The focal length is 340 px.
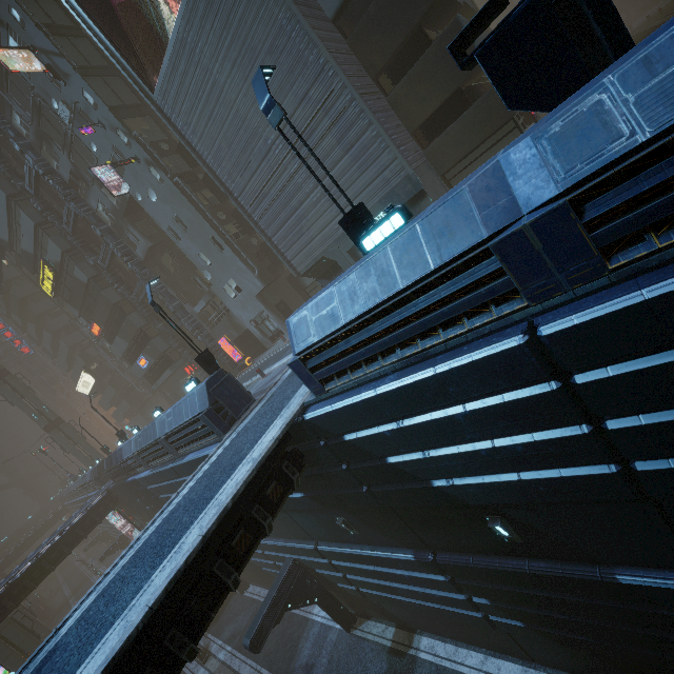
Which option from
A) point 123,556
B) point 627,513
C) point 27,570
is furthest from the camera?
point 27,570

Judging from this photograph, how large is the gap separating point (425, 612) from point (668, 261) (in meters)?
14.1

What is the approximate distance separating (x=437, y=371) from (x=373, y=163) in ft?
41.0

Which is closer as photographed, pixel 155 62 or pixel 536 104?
pixel 536 104

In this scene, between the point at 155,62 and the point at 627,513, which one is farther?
the point at 155,62

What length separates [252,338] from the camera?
2947 cm

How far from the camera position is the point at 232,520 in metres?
7.82

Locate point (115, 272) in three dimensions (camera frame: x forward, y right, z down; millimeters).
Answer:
(30828, -20279, -5925)

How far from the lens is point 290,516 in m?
14.1

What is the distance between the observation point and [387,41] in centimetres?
1497

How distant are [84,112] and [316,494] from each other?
29.6 metres

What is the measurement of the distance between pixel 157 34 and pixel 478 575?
37.0m

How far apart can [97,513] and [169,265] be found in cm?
2258

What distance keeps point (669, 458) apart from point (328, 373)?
6.07 metres

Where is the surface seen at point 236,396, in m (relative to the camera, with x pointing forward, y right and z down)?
(13.81, -4.12, 2.44)

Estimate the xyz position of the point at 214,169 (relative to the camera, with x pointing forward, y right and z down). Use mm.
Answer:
(19297, -7025, -9618)

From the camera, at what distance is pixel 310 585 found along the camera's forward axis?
1623cm

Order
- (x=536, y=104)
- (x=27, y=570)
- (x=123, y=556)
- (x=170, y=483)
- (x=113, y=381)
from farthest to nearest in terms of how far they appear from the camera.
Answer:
1. (x=113, y=381)
2. (x=27, y=570)
3. (x=170, y=483)
4. (x=123, y=556)
5. (x=536, y=104)

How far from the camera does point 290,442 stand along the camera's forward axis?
9703mm

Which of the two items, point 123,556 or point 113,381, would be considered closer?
point 123,556

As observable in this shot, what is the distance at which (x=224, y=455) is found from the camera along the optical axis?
1047 cm

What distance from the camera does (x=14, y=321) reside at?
53625 millimetres

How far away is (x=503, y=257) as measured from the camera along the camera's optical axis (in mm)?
4824
